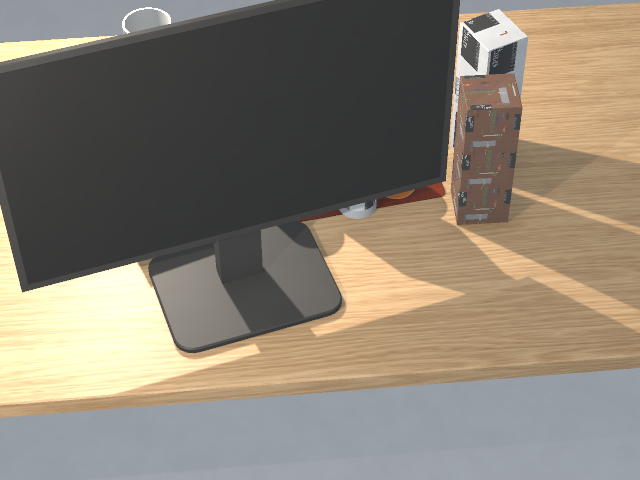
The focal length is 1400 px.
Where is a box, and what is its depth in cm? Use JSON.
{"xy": [485, 148], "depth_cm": 177.2}
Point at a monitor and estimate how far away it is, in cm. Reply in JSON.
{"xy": [223, 152], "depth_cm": 161.6}
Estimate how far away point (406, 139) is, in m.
1.706
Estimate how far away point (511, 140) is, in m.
1.765
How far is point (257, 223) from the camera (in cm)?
171.9
